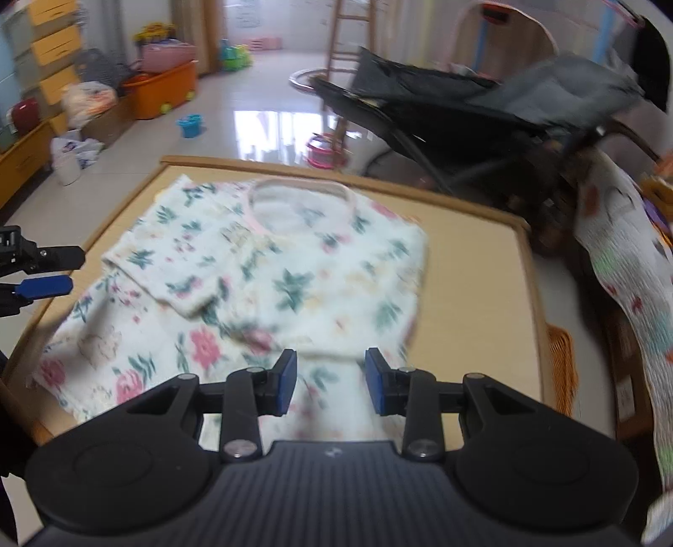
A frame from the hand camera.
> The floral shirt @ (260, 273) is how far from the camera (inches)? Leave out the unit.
10
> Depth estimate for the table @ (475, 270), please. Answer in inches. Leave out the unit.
11
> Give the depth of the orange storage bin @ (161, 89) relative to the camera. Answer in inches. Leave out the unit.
60
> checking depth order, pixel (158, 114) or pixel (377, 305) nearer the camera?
pixel (377, 305)
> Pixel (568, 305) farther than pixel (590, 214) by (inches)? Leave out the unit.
5
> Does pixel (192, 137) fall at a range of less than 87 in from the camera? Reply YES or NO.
YES
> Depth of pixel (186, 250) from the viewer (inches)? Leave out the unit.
10
